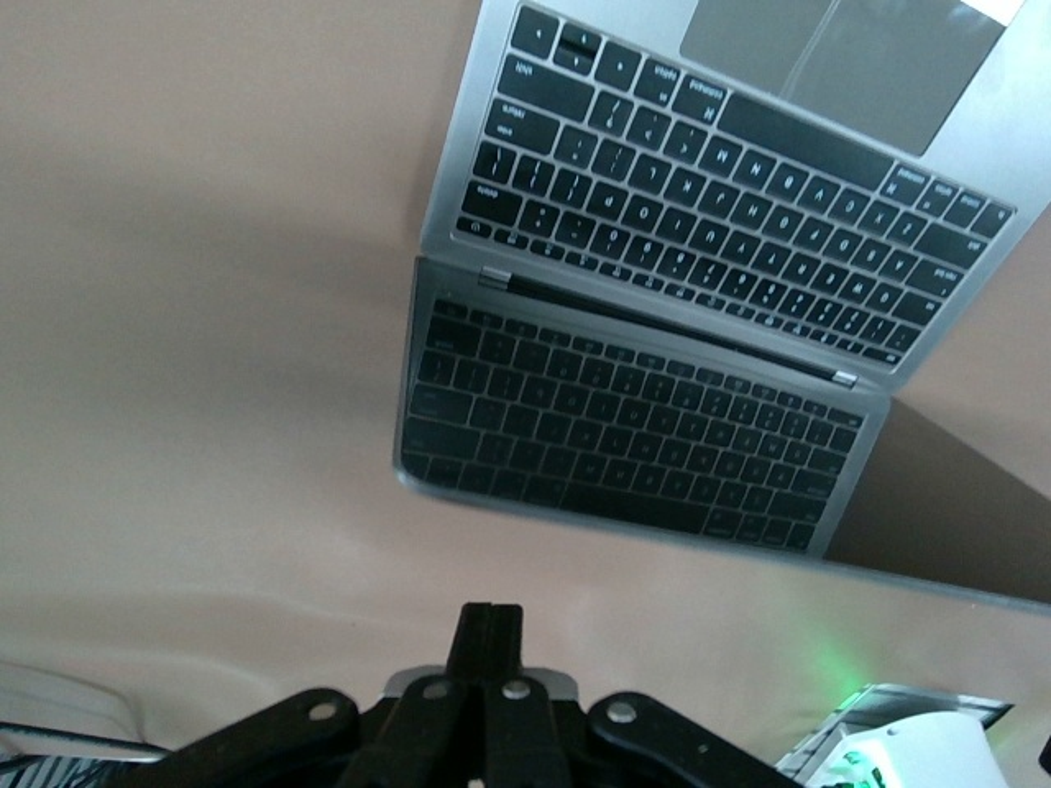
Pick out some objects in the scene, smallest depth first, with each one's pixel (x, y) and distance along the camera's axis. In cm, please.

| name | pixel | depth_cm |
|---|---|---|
| silver laptop | [682, 266] | 33.0 |
| white electronic device | [951, 749] | 61.7 |

